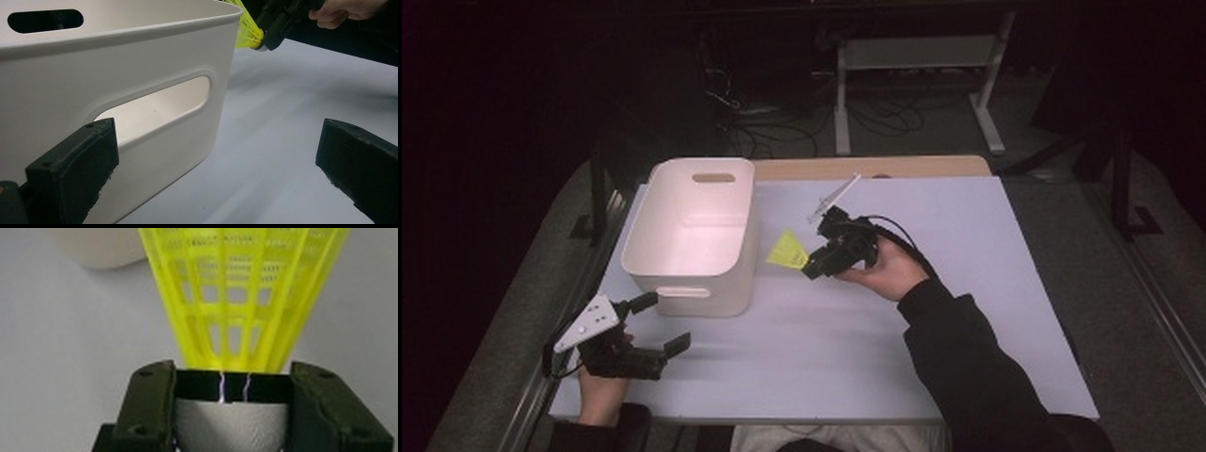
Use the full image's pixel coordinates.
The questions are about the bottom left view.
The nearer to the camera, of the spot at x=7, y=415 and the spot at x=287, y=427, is the spot at x=287, y=427.
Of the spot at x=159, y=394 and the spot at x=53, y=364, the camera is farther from the spot at x=53, y=364.
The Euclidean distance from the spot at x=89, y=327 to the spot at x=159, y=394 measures 15 centimetres.
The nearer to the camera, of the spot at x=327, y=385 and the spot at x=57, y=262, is the spot at x=327, y=385.
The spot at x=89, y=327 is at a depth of 23 centimetres.
